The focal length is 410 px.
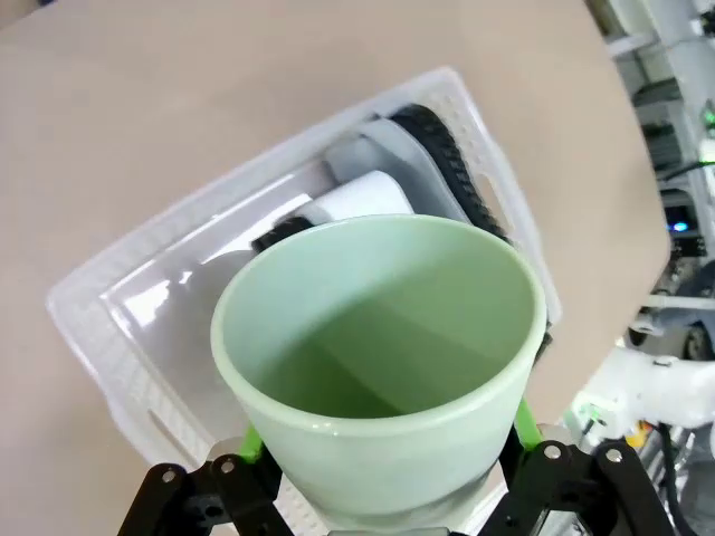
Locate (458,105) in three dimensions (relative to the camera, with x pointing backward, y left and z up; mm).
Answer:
(-265, -72, 120)

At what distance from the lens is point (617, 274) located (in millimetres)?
472

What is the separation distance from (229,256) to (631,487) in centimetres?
25.5

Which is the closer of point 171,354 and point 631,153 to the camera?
point 171,354

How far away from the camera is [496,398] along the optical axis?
0.071 m

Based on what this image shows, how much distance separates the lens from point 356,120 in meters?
0.224

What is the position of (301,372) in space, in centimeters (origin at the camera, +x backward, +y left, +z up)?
(-12.9, 1.8, -3.2)

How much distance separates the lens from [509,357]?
104 millimetres

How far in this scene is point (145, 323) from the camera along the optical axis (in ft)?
0.791

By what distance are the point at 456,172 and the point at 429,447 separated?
0.594 feet

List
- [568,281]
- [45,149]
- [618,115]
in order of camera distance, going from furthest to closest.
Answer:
[618,115] > [568,281] > [45,149]

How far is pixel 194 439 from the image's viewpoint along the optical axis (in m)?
0.254

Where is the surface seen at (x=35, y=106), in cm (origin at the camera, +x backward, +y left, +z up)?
(-19.9, 22.4, 11.6)

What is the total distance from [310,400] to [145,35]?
275 millimetres

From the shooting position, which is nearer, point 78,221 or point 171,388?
point 78,221

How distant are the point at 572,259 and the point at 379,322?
14.69 inches

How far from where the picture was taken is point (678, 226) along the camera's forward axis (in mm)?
1567

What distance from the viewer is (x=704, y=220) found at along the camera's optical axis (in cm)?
112.9

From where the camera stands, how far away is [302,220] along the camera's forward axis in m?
0.245

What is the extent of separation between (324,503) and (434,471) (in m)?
0.036

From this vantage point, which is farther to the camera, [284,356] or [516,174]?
[516,174]

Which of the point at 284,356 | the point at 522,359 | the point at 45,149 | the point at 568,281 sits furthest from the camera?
the point at 568,281

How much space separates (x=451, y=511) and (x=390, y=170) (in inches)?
7.58
